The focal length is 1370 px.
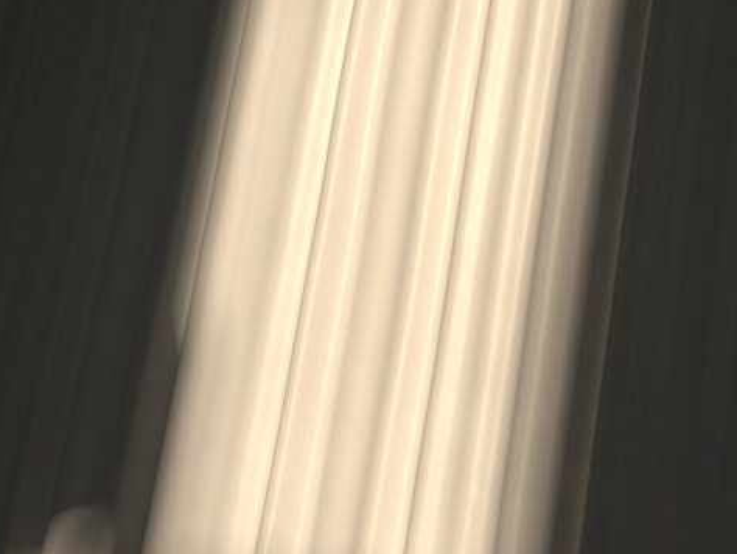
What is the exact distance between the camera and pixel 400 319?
5516 mm

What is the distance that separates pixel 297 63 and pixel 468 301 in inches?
59.6

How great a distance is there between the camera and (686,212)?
5.07 m

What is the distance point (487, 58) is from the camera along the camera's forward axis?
5.71m

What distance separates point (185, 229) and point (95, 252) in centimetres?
54

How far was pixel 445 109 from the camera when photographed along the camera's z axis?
18.9 feet

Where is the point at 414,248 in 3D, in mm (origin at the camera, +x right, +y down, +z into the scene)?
(189, -113, 5590)

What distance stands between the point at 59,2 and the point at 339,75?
5.70 ft

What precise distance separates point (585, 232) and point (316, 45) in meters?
1.64

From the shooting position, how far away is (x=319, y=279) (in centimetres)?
573

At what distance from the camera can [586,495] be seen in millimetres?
4793

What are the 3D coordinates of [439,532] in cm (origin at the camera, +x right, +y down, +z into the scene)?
(27, 97, 514)

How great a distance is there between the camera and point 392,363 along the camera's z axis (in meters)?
5.47

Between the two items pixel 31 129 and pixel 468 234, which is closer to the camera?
pixel 468 234

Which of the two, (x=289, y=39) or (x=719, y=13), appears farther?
(x=289, y=39)

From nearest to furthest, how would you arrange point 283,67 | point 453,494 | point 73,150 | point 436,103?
point 453,494 → point 436,103 → point 283,67 → point 73,150

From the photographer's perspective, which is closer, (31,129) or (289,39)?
(289,39)

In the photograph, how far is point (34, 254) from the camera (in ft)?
21.8

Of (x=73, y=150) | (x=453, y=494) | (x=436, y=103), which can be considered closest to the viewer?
(x=453, y=494)

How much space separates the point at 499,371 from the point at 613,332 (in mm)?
518

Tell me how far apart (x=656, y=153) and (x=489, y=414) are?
119 centimetres

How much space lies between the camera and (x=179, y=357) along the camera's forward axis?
19.6 ft

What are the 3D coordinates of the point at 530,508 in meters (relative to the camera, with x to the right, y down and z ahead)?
(0.60, 0.85, 4.97)
